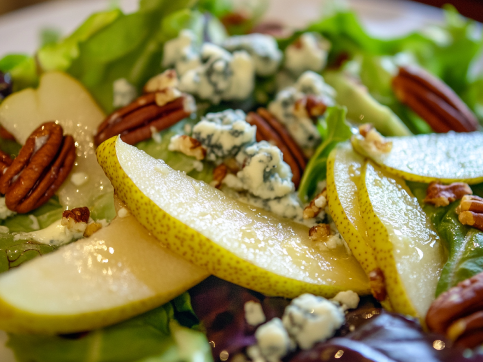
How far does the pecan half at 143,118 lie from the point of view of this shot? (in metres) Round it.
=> around 0.17 metres
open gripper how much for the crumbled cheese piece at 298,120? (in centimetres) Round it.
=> around 2 centimetres
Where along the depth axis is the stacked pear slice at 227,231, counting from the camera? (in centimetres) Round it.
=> around 14 centimetres
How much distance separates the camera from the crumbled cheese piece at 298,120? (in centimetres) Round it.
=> around 19 centimetres
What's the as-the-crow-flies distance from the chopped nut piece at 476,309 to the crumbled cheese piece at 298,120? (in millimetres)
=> around 86 millimetres
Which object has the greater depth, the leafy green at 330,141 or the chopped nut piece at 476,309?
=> the leafy green
